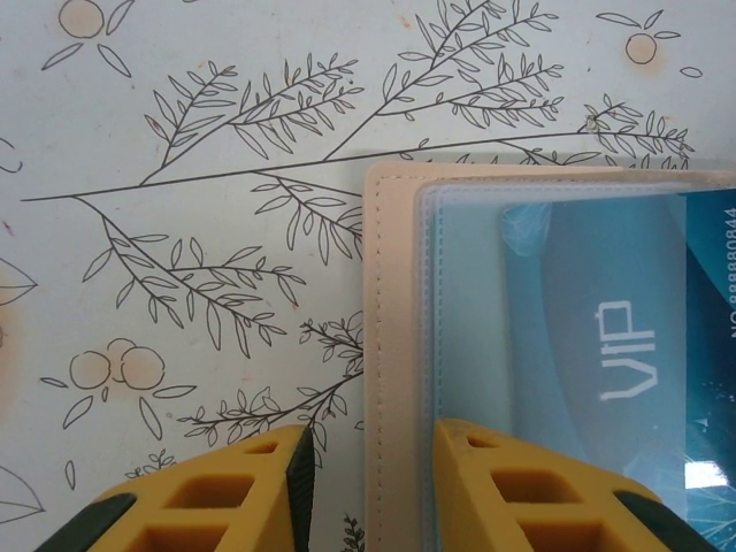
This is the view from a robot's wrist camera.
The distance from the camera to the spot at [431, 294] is 0.099 meters.
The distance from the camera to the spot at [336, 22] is 0.105 meters.
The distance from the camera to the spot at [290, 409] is 0.099 meters.
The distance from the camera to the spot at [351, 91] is 0.104 meters.
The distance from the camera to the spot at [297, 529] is 0.078 meters.
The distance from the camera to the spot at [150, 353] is 0.097 meters.
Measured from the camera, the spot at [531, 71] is 0.110 meters away.
